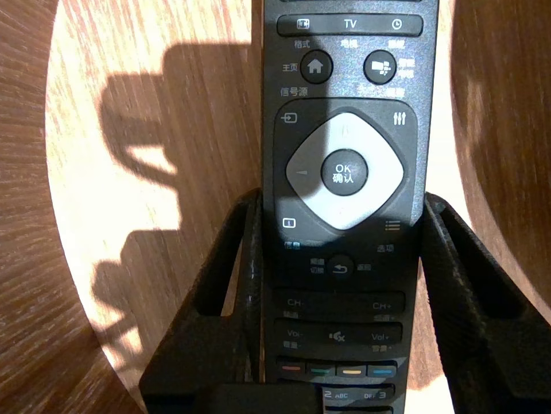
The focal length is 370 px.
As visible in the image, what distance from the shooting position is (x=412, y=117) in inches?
3.30

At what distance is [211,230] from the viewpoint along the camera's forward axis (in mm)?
145

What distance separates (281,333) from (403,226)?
0.042 meters

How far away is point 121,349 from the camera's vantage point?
154mm

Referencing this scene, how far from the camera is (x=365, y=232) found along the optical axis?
89 millimetres

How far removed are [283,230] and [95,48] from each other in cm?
9.9

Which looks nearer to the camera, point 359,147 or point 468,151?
point 359,147

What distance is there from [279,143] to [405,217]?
35mm

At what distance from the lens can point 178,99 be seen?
13.6 centimetres

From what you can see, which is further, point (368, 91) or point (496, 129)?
point (496, 129)

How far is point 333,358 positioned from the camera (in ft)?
0.315

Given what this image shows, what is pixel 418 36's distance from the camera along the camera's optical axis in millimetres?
80

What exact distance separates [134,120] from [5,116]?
38 millimetres

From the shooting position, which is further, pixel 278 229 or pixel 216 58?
pixel 216 58

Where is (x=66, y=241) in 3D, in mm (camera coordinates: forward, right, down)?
(145, -80, 13)

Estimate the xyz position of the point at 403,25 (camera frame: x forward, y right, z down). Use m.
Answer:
(0.080, 0.028, -0.040)

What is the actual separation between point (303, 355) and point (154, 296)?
0.255ft

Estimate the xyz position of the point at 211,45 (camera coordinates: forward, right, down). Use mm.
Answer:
(132, -23, -57)

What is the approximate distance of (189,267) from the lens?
0.148 m

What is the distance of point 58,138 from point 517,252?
18.0 centimetres

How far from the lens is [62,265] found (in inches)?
5.67
